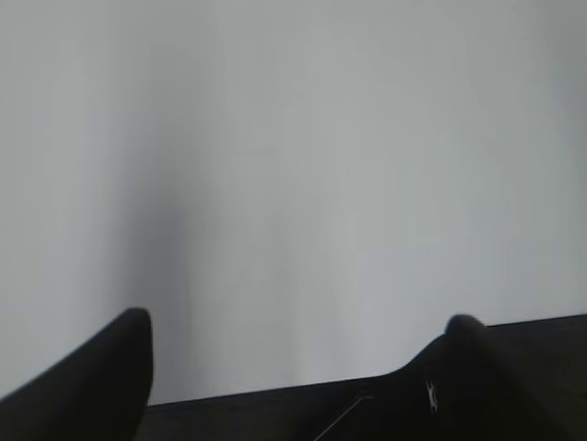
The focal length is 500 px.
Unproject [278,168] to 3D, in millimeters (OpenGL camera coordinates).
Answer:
(-12, 41, -387)

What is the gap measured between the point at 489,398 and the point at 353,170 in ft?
0.985

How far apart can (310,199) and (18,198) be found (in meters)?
0.219

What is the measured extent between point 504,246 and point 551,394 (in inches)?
12.27

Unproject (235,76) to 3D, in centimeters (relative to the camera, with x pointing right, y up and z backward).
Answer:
(-4.7, 11.9, -40.6)

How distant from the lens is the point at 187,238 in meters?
0.370

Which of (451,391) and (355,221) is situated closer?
(451,391)

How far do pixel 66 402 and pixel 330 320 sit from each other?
288 mm

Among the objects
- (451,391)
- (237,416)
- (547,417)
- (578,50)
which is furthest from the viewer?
(578,50)

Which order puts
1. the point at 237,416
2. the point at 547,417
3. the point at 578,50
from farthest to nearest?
the point at 578,50, the point at 237,416, the point at 547,417

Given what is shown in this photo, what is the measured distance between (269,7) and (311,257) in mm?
220

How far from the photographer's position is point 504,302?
0.364 meters

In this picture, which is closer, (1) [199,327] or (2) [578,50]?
(1) [199,327]

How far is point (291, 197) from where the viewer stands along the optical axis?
38.1 centimetres

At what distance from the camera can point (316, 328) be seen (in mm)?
356

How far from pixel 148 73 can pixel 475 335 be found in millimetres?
367

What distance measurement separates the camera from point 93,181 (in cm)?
38.0

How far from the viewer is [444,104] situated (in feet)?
1.326

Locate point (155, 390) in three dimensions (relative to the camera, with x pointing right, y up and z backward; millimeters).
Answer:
(-94, -115, -343)

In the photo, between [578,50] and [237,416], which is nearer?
[237,416]

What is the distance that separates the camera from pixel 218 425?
34.7cm

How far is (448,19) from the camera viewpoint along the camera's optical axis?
0.425 m

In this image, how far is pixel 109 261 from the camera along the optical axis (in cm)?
36.4
